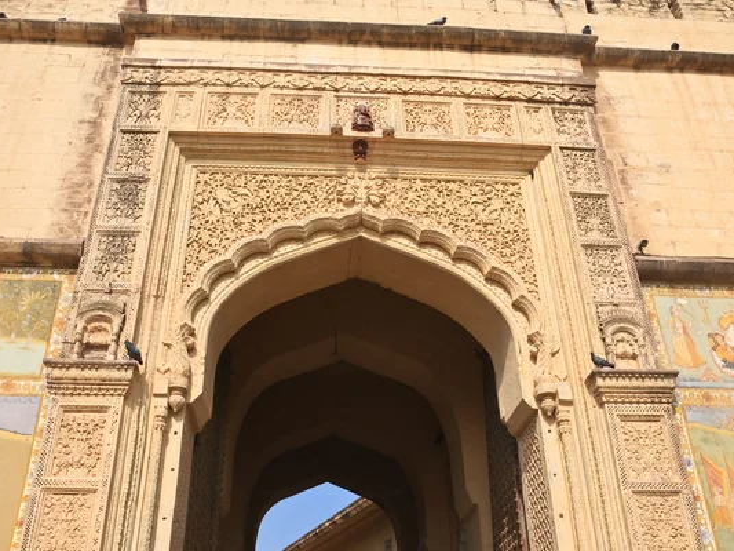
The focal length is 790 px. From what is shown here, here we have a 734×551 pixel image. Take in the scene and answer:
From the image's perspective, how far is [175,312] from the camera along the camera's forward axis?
16.2 ft

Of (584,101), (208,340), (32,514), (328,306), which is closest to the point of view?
(32,514)

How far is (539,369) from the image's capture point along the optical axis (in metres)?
4.97

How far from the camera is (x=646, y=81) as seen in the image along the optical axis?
6.67 m

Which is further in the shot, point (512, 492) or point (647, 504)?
point (512, 492)

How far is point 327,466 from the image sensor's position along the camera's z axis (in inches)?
378

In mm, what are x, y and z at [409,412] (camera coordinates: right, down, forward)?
(468, 1503, 8671)

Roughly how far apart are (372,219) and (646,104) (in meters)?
2.68

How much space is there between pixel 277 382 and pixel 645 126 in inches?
168

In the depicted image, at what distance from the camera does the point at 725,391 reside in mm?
5132

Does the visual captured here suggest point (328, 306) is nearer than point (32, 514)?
No

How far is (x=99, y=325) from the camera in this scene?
4.76 m

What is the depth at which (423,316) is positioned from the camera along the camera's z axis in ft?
24.4

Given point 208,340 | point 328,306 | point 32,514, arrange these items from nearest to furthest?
point 32,514
point 208,340
point 328,306

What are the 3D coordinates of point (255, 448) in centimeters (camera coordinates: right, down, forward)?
(-120, 185, 845)

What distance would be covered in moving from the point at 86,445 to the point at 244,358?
2.92 meters

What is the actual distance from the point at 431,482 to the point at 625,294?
12.0 ft

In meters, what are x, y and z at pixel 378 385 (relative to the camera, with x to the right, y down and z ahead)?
(0.12, 1.20, 8.69)

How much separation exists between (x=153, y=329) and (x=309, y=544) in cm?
1309

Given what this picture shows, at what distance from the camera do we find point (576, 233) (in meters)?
5.45

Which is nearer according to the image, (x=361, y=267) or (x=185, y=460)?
(x=185, y=460)

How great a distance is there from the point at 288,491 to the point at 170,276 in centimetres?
524

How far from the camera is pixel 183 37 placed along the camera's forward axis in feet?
20.4
